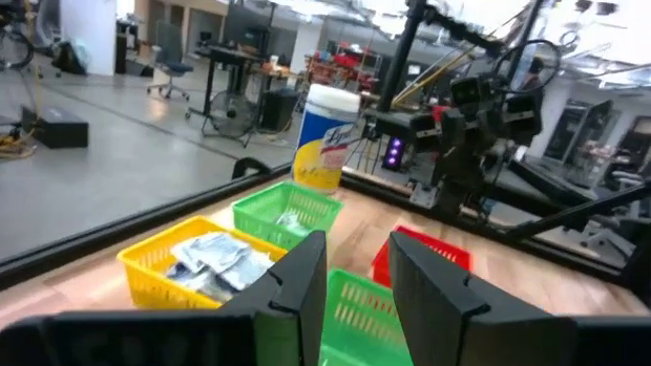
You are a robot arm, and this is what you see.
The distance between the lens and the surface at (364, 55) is 416.8 centimetres.
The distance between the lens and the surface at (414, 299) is 8.2 centimetres.
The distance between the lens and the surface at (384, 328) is 34.9 centimetres.
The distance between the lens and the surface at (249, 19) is 369.3 centimetres.
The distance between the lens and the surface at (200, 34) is 447.4 centimetres.
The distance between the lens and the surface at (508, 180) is 104.4 centimetres.
